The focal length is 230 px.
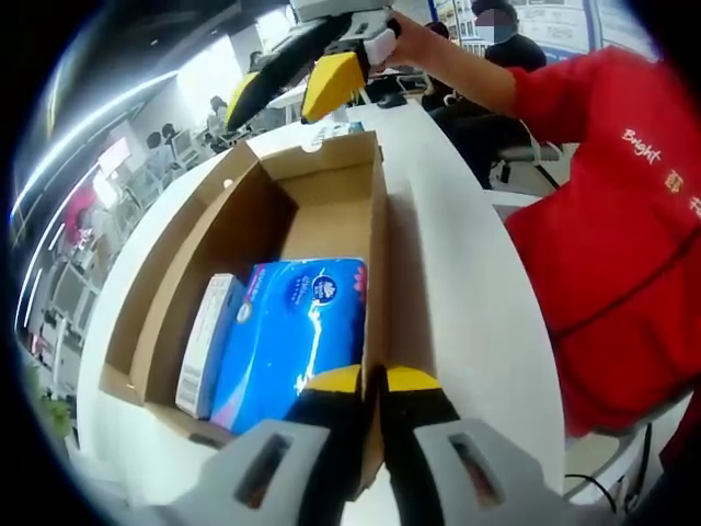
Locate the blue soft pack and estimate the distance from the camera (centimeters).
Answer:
(294, 334), 13.2 centimeters

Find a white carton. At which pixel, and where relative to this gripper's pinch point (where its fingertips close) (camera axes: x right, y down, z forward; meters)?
(208, 340), offset (-0.112, 0.003, 0.010)

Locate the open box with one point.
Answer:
(378, 236)

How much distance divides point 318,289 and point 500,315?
0.501ft

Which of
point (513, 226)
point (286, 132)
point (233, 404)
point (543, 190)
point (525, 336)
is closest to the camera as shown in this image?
point (233, 404)

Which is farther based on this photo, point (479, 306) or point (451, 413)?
point (479, 306)

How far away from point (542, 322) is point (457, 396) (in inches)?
4.03

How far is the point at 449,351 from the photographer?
0.548ft

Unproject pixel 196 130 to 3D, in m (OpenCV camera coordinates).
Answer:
(-2.767, -2.226, 2.523)

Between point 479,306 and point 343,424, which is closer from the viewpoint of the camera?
point 343,424

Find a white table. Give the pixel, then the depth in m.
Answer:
(460, 296), 0.193 m

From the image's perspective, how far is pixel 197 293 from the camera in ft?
0.513

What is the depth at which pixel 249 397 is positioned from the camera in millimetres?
111

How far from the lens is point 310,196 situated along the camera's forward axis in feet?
0.972

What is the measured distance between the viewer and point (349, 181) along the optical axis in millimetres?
277

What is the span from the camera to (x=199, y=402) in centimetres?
10.7

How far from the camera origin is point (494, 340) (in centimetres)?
16.2

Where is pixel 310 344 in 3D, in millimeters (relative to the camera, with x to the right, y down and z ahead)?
(-32, 45, 127)

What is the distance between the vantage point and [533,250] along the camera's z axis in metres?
0.222

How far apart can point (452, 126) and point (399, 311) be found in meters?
0.934

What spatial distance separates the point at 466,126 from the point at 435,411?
1.015m
